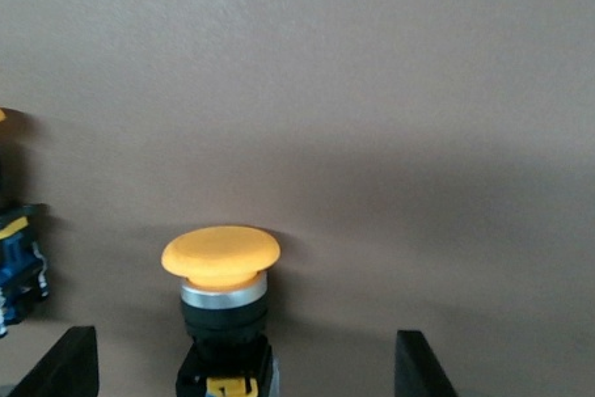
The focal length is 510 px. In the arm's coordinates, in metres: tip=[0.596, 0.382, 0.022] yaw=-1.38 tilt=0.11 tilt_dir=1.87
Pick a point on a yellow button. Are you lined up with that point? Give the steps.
Yellow button: at (224, 345)
Where the gripper would land: (252, 338)
Gap right in the picture ≈ -0.008 m
Gap up in the picture ≈ -0.001 m
Picture right, in the arm's axes = (cos(yaw), sin(yaw)) = (cos(-1.38), sin(-1.38)) = (0.190, -0.982)
Picture up, in the arm's axes = (-sin(yaw), cos(yaw)) = (0.982, 0.190)
Move = gap right × picture right + gap up × picture up = -0.008 × (0.190, -0.982) + (-0.001) × (0.982, 0.190) = (-0.003, 0.008) m
New position = tip + move = (0.596, 0.382) + (-0.003, 0.008) = (0.593, 0.390) m
Distance to move = √((-0.003)² + 0.008²) = 0.009 m
Lined up (within 0.02 m)? 0.009 < 0.02, so yes
